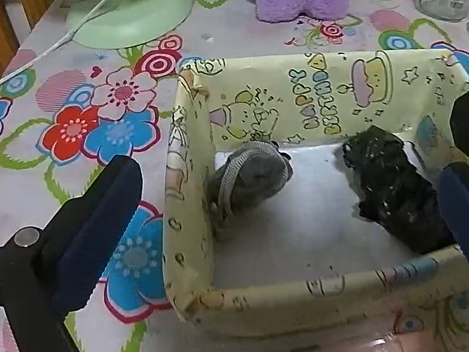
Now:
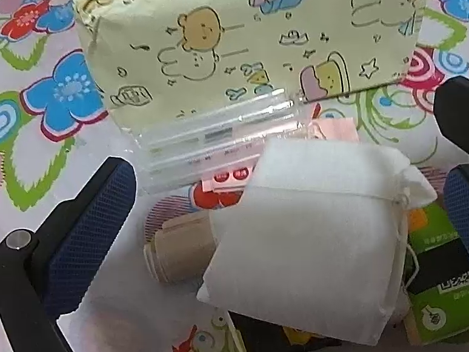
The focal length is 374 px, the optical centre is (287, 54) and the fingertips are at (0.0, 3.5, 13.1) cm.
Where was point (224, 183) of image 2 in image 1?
out of view
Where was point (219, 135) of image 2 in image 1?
out of view
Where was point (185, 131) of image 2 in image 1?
[270, 349]
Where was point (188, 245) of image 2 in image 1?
out of view
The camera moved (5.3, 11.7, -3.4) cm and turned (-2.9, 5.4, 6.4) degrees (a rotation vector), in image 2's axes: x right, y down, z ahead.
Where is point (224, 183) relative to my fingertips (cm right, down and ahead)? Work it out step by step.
Match in image 1: out of view, so can't triangulate
Estimated depth ~ 19.0 cm
Right of the camera ~ -3.4 cm
Down from the camera ~ 6.9 cm
Offset = (right, down, depth) - fingertips = (-3.4, 6.9, 19.0) - (0.0, 3.5, 13.1) = (-3.4, 3.4, 5.9) cm
Between the fingers? no
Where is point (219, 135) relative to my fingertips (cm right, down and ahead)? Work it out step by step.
Match in image 1: out of view, so can't triangulate
Estimated depth ~ 20.8 cm
Right of the camera ~ -3.9 cm
Down from the camera ~ 4.6 cm
Offset = (right, down, depth) - fingertips = (-3.9, 4.6, 20.8) - (0.0, 3.5, 13.1) = (-3.9, 1.1, 7.7) cm
Between the fingers? no
